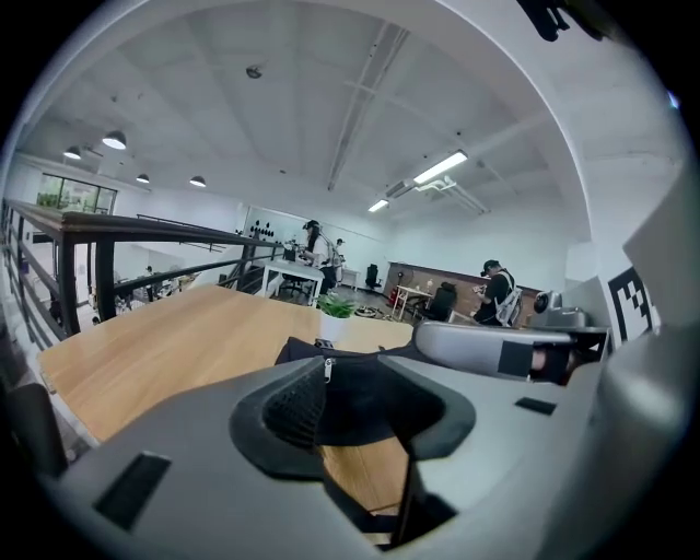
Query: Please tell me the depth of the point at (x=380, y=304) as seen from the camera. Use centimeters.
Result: 472
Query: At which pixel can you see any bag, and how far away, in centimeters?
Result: (x=329, y=360), 20 cm
